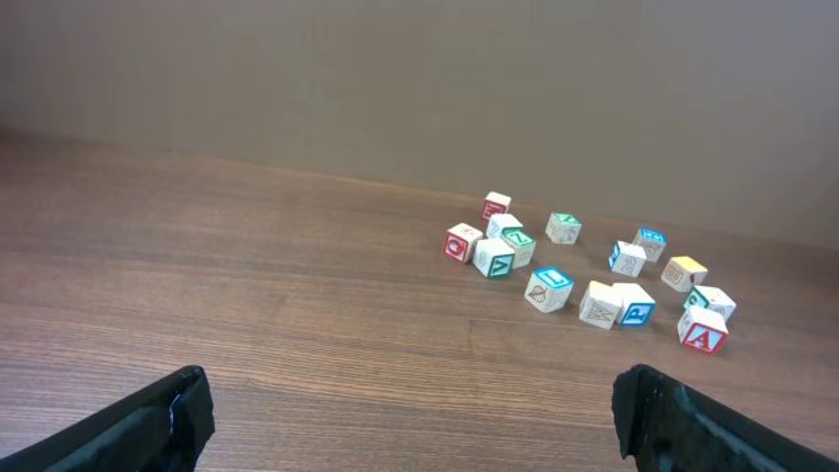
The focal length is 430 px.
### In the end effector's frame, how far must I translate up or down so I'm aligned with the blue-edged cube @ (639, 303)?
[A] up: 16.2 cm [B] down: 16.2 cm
B

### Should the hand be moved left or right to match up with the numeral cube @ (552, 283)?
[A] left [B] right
B

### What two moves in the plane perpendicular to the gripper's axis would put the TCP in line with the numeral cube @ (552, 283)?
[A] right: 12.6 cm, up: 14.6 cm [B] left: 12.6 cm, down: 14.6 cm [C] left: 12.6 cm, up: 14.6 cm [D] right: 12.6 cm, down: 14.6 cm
D

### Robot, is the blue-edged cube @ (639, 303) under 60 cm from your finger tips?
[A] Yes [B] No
A

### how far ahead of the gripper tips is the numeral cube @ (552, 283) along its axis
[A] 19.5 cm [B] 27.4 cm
B

